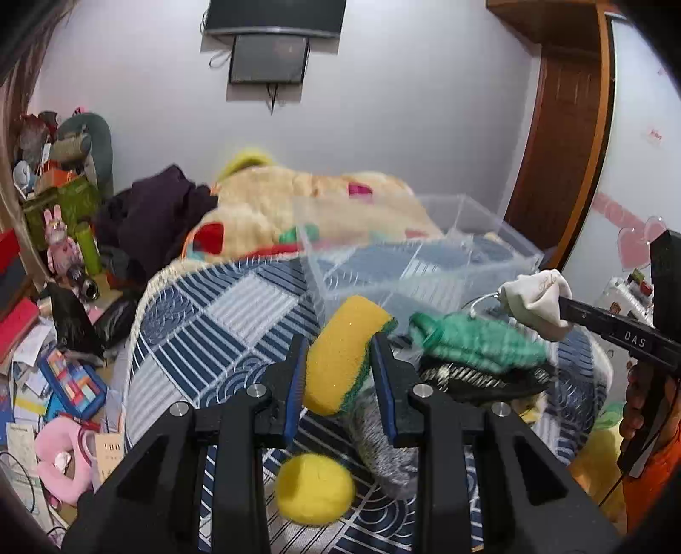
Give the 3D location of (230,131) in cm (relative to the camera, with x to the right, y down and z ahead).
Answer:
(-59.9, -77.9, 117.1)

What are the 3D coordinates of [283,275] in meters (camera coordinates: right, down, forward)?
(-0.065, 0.000, 0.292)

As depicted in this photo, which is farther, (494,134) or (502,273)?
(494,134)

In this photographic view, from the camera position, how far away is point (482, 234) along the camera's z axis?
32.0 cm

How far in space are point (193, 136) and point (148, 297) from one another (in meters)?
1.284

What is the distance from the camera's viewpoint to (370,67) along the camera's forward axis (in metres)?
1.145

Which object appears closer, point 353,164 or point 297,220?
point 297,220

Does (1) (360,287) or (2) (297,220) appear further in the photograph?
(2) (297,220)

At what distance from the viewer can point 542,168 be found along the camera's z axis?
1534 mm

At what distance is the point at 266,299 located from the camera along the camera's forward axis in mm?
259

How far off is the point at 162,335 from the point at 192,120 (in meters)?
1.375

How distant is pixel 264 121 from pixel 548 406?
153.8 centimetres

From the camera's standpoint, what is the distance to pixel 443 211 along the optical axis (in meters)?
0.350

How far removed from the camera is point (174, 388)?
17.1 centimetres

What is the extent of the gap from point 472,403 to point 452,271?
10.3 centimetres

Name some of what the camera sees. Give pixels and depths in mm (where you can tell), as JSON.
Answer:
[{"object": "wooden door", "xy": [566, 127]}, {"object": "beige plush blanket", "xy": [272, 204], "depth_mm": 655}, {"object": "pink toy", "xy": [64, 456]}, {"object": "blue patterned cover", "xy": [212, 323], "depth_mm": 229}, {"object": "wall", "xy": [347, 106], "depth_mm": 1273}, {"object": "yellow ball", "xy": [315, 487], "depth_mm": 104}]

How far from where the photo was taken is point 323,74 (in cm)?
112.1

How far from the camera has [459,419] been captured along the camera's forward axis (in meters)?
0.060
